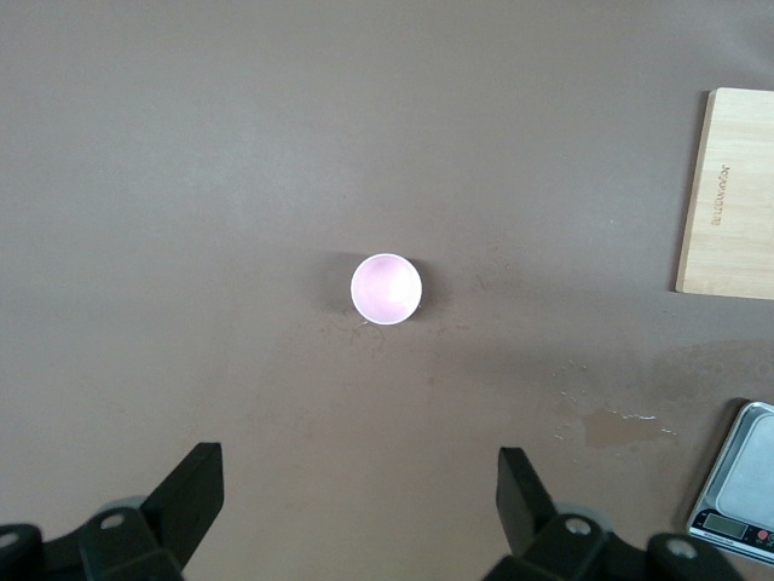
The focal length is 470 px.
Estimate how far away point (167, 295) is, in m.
0.592
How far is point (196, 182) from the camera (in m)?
0.570
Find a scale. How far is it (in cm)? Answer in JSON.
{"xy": [732, 515], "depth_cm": 59.0}
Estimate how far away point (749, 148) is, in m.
0.546
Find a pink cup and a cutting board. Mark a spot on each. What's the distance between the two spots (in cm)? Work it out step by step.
Pink cup: at (385, 287), depth ~ 56.7 cm
Cutting board: at (727, 259), depth ~ 56.7 cm
Gap in the image plane ~ 41.9 cm
Depth gap = 56.7 - 56.7 = 0.0 cm
Distance = sqrt(gap in the image plane**2 + depth gap**2) = sqrt(41.9**2 + 0.0**2) = 41.9 cm
